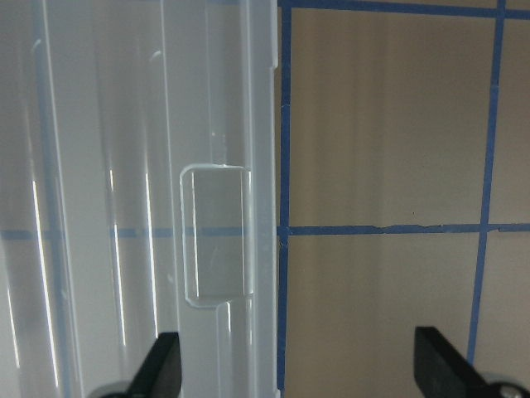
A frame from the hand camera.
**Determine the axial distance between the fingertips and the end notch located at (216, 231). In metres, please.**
0.263

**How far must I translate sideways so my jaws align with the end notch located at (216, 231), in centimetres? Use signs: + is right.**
-6.8

